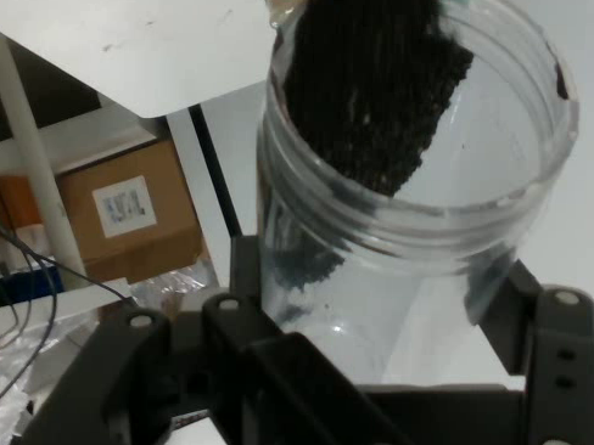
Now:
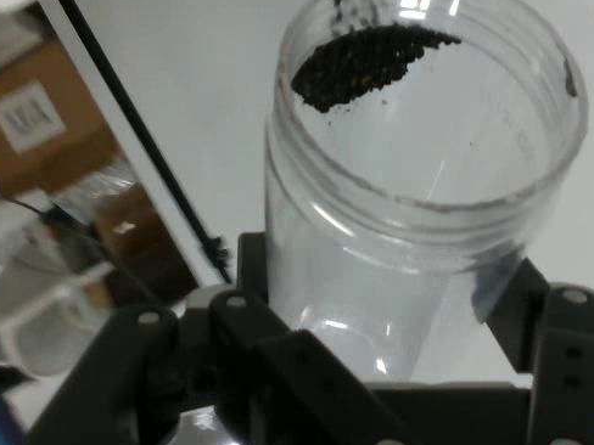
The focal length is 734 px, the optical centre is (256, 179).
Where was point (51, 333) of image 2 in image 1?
hidden
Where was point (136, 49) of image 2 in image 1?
[244, 166]
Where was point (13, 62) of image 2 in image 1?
[124, 154]
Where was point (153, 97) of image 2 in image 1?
[250, 214]
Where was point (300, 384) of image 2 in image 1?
on the gripper
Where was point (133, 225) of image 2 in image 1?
hidden
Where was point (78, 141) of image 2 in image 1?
[165, 238]
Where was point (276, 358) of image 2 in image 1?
on the gripper
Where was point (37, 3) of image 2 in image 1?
hidden
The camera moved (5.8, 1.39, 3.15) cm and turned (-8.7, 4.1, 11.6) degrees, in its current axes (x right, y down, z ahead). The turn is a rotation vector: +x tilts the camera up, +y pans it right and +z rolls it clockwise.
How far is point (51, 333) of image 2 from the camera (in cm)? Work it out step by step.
Same point in image 1: hidden, so can't triangulate
Estimated depth ≈ 241.3 cm
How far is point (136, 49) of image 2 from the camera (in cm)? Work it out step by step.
Same point in image 1: (244, 166)
Lens distortion: small
Without the rotation = (244, 166) rotated by (8.7, -4.1, -11.6) degrees = (177, 62)
Disparity in x = 177 − 136 = 41 px
Pixels from centre = 177 − 256 = -79 px
Depth = (focal length × move right − pixels from centre × move ahead) / disparity = (734 × 5.8 − (-79) × 3.15) / 41 = (4257.2 − (-248.85)) / 41 = 4506.05 / 41 = 109.9 cm
